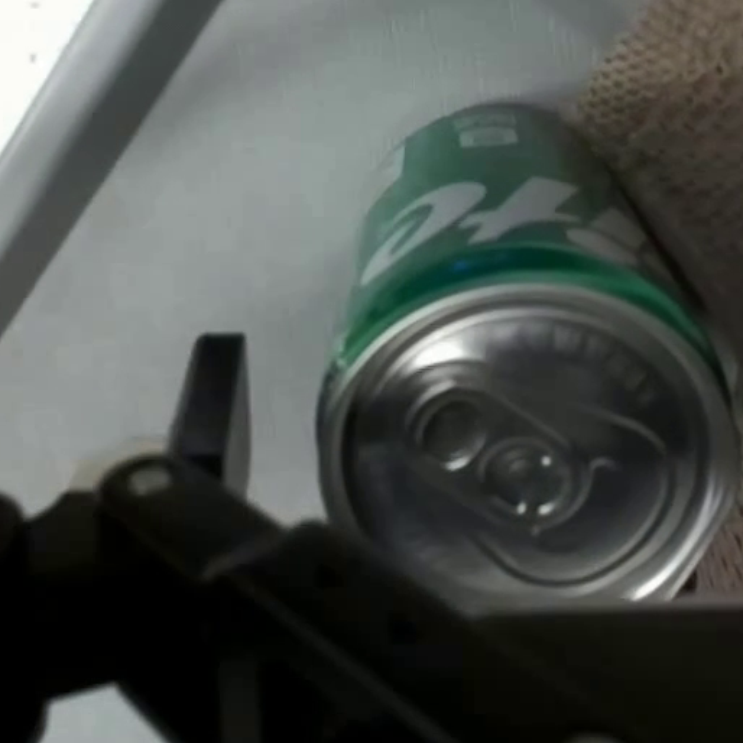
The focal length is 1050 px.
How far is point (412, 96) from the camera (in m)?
0.226
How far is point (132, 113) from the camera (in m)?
0.228
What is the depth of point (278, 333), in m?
0.247
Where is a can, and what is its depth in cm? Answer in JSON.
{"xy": [526, 424], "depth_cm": 13.5}
